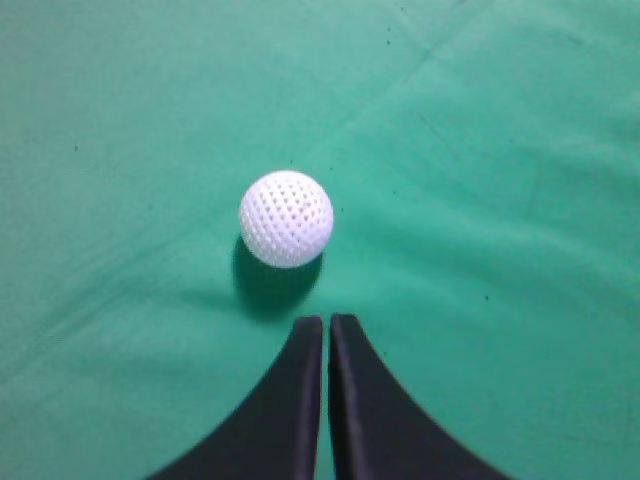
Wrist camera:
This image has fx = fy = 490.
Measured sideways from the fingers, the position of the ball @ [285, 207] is 1.6 cm to the left.
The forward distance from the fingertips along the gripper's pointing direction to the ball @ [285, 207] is 7.9 cm.
